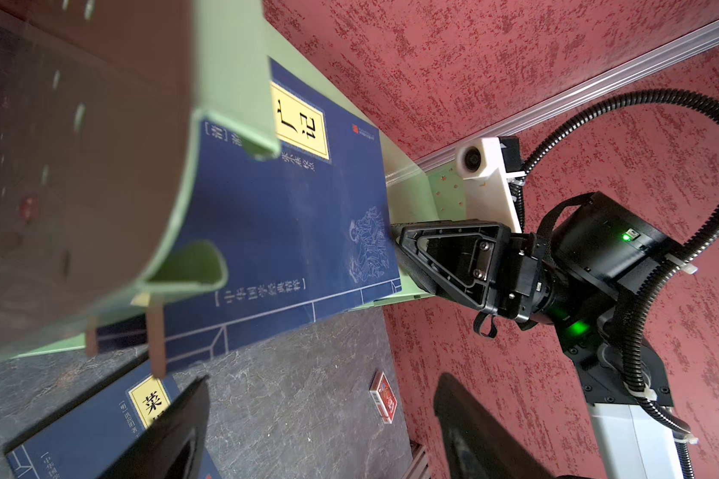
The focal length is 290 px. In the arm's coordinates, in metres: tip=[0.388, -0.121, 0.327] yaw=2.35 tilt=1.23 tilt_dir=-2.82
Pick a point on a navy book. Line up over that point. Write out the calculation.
Navy book: at (84, 436)
Where the gripper would land: (48, 408)
Offset right in the picture ≈ 0.032 m
Offset up in the picture ≈ -0.020 m
Picture right, in the arm's axes = (cos(yaw), sin(yaw)) = (cos(2.35), sin(2.35)) = (-0.703, 0.711)
Picture up, in the arm's axes = (-sin(yaw), cos(yaw)) = (-0.711, -0.703)
Move = offset right × picture right + offset up × picture up = 0.032 × (-0.703, 0.711) + (-0.020) × (-0.711, -0.703) = (-0.008, 0.037) m
New position = tip + move = (0.388, -0.121) + (-0.008, 0.037) = (0.380, -0.084) m
Distance to move = √((-0.008)² + 0.037²) = 0.038 m
Lined up before the move (within 0.02 m)? 0.038 ≥ 0.02, so no
